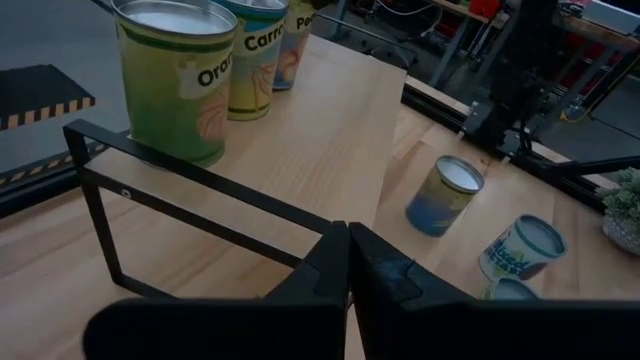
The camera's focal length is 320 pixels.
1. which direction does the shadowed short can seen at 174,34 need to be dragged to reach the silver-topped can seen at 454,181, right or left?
Right.
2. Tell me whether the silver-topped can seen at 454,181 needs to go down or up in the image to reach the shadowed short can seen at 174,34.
Up.
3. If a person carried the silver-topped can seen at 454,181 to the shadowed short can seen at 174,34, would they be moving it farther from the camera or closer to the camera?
Closer.
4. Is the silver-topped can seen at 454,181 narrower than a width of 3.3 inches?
Yes.
